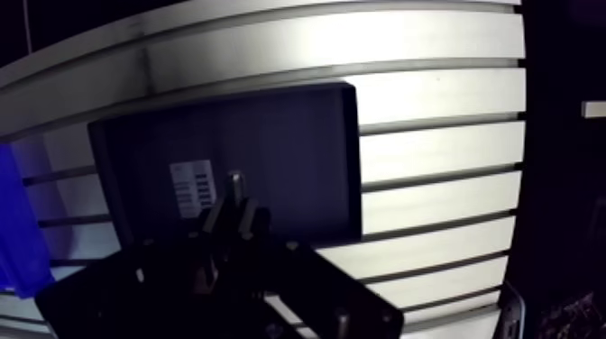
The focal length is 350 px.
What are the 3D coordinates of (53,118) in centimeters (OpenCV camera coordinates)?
(-23.0, -5.6, 26.0)

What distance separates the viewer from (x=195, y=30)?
0.248m

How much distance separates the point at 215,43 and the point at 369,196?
180mm

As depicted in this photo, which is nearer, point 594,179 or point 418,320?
point 418,320

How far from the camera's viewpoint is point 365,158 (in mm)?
283

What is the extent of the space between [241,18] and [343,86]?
9.8 cm

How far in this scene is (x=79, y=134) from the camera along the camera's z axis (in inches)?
10.52

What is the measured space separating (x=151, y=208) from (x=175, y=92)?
10.4 centimetres

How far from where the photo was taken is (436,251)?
318 mm

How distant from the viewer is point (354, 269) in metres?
0.322

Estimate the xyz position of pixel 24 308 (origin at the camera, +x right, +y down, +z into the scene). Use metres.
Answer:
(-0.383, 0.182, 0.343)

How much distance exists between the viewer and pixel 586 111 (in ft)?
4.023

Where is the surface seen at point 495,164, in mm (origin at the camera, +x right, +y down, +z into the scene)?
(185, -13, 288)

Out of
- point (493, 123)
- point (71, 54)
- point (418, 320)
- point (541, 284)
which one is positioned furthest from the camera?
point (541, 284)

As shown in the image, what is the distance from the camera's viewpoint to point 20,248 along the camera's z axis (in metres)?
0.262

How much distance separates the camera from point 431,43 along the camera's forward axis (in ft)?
0.820

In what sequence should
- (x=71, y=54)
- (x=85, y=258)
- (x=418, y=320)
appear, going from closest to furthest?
(x=71, y=54) → (x=85, y=258) → (x=418, y=320)

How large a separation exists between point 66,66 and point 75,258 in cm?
20.3

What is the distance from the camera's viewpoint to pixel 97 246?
30.8cm

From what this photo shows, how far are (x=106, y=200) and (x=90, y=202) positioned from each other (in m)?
0.056

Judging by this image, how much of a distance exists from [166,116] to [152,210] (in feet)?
0.281

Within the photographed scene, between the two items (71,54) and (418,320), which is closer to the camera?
(71,54)

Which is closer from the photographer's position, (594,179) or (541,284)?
(594,179)
